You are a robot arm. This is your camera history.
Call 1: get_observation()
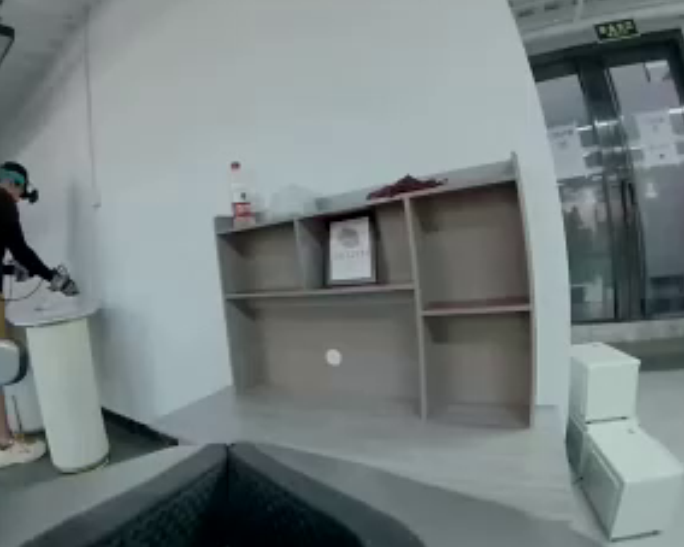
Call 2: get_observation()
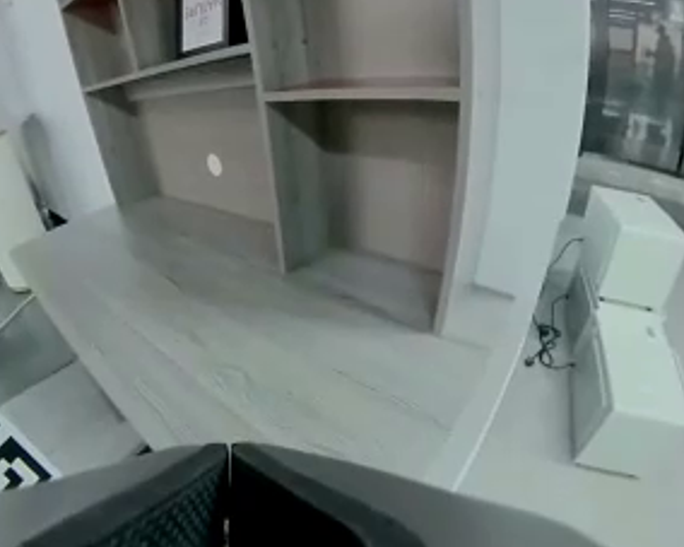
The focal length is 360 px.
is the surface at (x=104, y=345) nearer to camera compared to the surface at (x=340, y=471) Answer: No.
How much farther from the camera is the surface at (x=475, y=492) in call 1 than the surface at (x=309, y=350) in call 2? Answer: 165 mm.
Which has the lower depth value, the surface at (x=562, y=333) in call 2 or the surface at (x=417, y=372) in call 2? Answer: The surface at (x=417, y=372) in call 2.
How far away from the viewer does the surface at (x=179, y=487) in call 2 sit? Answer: Roughly 74 mm.
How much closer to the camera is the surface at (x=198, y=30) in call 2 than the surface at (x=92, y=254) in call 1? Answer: 1194 mm.
